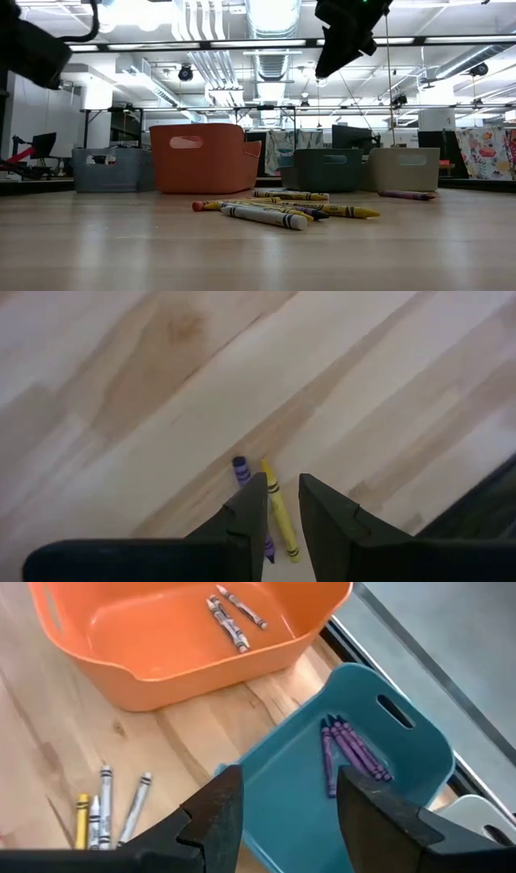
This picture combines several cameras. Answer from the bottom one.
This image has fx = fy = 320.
1. Please tell me the depth of point 412,653 as seen from the camera. (Unit: millimeters) Format: JSON
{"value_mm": 1609}
2. Please tell me the depth of point 366,622 as seen from the camera. (Unit: millimeters) Format: JSON
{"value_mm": 1652}
3. Please tell me the depth of point 371,602 as seen from the camera. (Unit: millimeters) Format: JSON
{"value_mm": 1728}
4. Please tell me the depth of the teal bin at 397,764 as seen from the camera. (Unit: millimeters) Format: JSON
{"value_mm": 351}
5. Please tell me the depth of point 485,674 as seen from the camera. (Unit: millimeters) Format: JSON
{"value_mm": 1623}
6. Please tell me the depth of point 102,665 as seen from the camera. (Unit: millimeters) Format: JSON
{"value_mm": 236}
7. How far from the camera would you say point 355,827 is in millimeters? Format: JSON
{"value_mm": 88}
